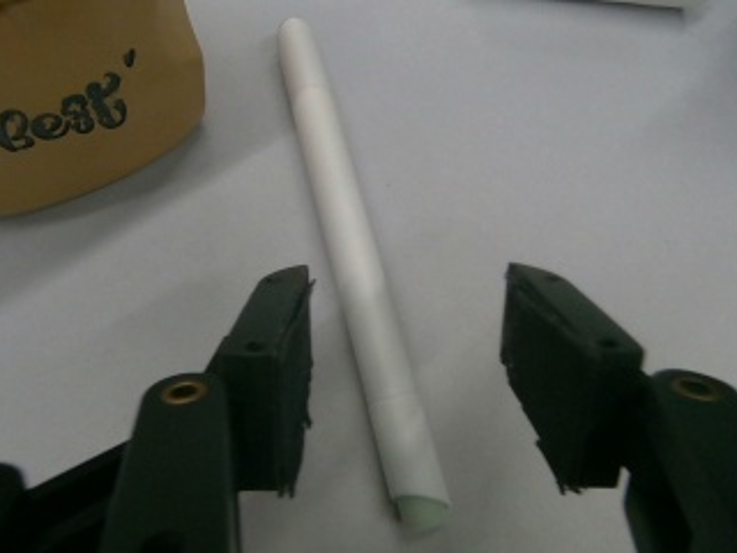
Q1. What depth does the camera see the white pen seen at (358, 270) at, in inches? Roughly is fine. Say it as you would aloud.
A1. five inches

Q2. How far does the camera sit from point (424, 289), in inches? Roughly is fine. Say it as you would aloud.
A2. five inches

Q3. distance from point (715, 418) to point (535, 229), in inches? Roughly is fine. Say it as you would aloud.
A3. four inches

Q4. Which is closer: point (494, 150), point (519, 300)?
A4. point (519, 300)

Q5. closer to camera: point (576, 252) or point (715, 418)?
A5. point (715, 418)

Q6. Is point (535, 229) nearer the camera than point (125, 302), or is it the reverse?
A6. point (125, 302)

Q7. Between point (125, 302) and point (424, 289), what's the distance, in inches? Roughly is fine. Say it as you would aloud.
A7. three inches

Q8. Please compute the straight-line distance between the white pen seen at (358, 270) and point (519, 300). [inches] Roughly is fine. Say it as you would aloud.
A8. two inches

